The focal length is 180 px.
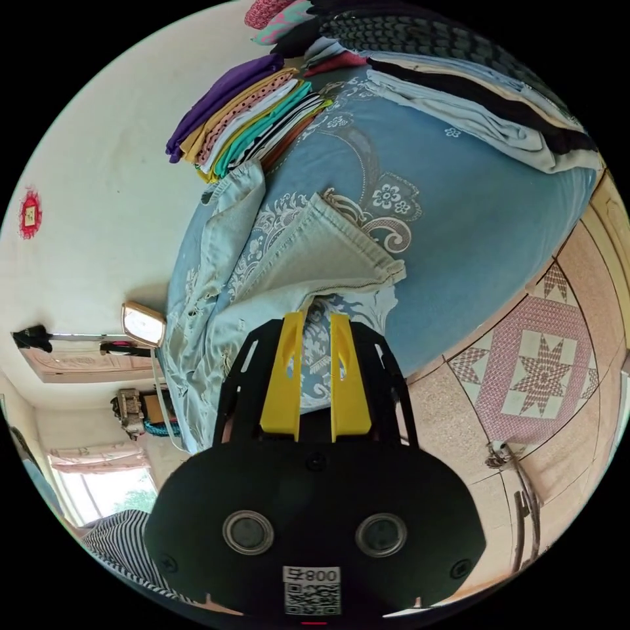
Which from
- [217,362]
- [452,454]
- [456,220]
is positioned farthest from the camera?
[452,454]

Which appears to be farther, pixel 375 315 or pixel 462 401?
pixel 462 401

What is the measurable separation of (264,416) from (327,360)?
0.187m

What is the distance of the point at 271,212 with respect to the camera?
1.099ft

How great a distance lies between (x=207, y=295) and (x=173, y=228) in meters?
0.637

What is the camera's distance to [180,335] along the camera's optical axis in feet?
2.168

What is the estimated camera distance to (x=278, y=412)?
0.064m

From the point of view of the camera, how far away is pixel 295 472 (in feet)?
0.136

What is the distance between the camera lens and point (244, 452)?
46 mm

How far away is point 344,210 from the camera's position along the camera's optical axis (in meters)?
0.236

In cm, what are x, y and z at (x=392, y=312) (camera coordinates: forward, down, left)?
(19.3, -0.9, -8.2)

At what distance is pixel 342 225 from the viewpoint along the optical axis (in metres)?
0.227

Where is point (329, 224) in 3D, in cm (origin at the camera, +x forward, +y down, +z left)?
(24.3, -13.6, -1.7)

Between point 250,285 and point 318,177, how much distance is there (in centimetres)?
24.3

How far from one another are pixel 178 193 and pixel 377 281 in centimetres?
95.2

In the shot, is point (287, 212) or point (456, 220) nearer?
point (456, 220)

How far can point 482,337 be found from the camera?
0.487 meters

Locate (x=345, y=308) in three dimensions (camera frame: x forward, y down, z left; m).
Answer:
(0.228, -0.014, -0.035)

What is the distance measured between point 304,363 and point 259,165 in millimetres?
409

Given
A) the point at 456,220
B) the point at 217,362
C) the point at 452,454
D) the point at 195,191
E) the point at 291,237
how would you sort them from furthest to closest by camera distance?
the point at 195,191, the point at 452,454, the point at 217,362, the point at 291,237, the point at 456,220

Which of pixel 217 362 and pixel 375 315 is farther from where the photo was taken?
pixel 217 362

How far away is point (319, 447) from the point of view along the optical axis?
49mm

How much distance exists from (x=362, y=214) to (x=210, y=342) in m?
0.468
